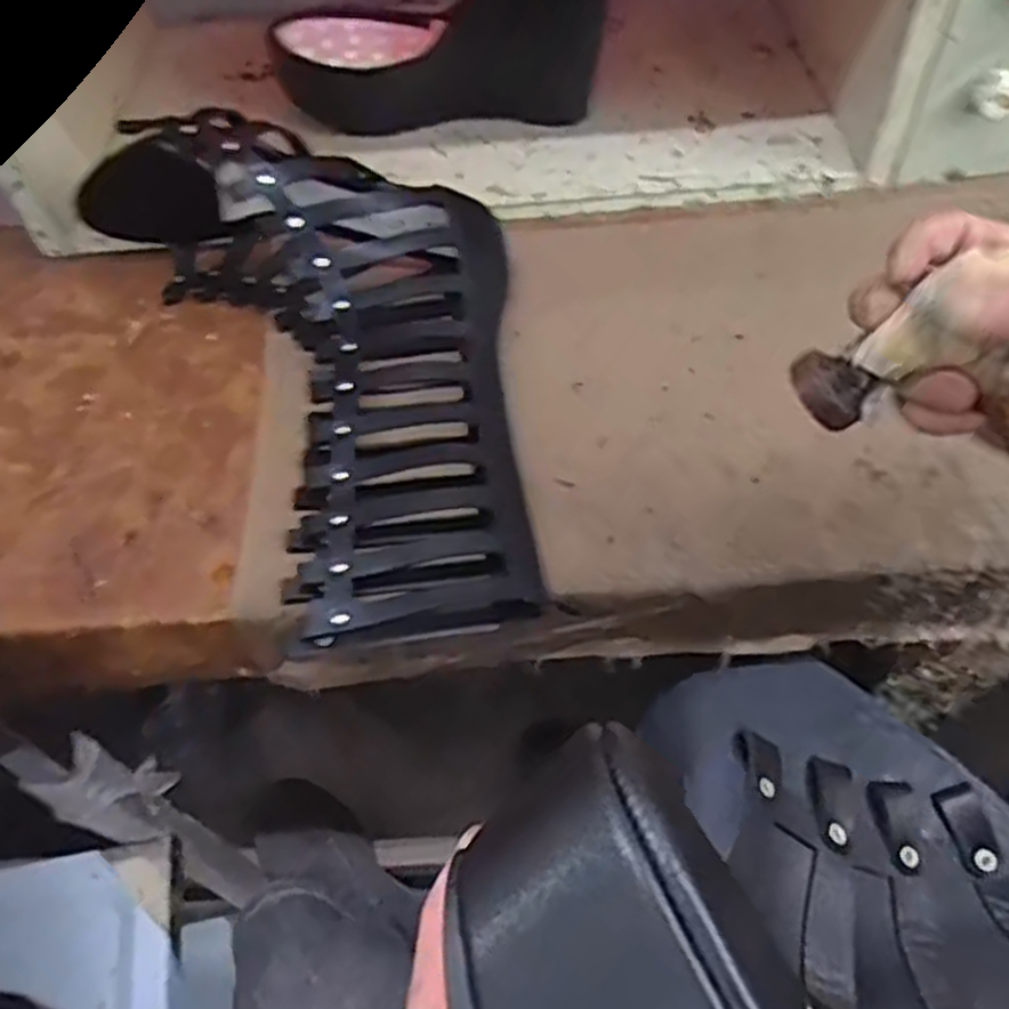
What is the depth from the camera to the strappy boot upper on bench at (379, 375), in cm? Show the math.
Edge pixels: (297, 136), (300, 645)
Actual size across the view: about 28.6 cm
Size in the image = sqrt((300 - 297)^2 + (645 - 136)^2) = 509 px
Focal length: about 890 px
Distance from the camera = focal length * actual size / size in the image = 890 * 28.6 / 509 = 50.0 cm
